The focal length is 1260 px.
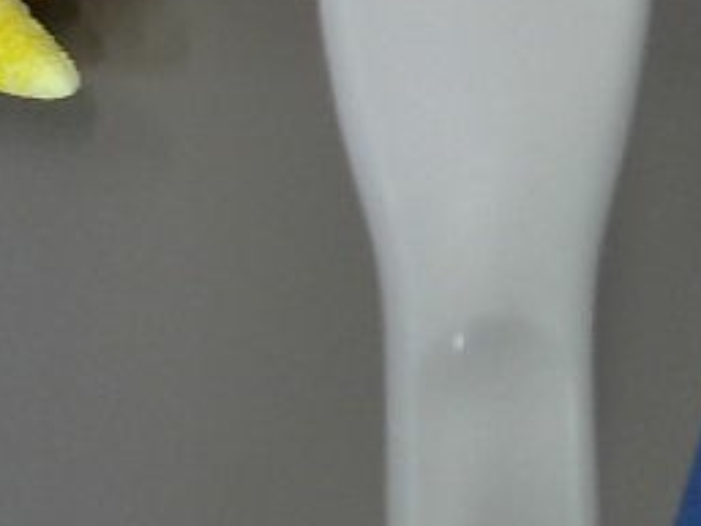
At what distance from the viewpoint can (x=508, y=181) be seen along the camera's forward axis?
0.130 metres

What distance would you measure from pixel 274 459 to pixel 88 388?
7.8 centimetres

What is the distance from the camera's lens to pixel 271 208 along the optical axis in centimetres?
39.6

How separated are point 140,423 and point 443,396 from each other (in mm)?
319

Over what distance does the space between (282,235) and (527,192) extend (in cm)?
26.8

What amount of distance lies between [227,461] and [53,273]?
92 millimetres

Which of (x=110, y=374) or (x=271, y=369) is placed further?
(x=110, y=374)

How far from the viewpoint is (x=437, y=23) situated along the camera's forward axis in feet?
0.422

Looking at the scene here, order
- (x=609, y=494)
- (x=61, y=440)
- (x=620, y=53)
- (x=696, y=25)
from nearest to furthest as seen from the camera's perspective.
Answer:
(x=620, y=53) < (x=696, y=25) < (x=609, y=494) < (x=61, y=440)

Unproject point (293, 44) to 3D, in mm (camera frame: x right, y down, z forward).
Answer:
(-18, -67, 382)

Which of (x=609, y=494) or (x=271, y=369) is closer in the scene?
(x=609, y=494)

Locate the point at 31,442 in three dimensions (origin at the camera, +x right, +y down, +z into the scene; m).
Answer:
(-0.115, 0.065, 0.467)

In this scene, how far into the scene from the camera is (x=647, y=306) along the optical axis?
1.115 feet

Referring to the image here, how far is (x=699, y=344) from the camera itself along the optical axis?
13.17 inches

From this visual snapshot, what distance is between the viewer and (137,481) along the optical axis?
444mm

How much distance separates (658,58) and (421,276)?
213 millimetres

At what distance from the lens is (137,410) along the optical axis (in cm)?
43.8

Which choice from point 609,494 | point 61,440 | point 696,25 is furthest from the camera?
point 61,440

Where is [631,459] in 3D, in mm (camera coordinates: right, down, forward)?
(77, 54, 351)

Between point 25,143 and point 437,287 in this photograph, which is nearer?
point 437,287

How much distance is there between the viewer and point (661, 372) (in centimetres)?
34.1

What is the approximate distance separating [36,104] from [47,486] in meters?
0.138

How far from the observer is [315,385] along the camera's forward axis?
0.400 metres
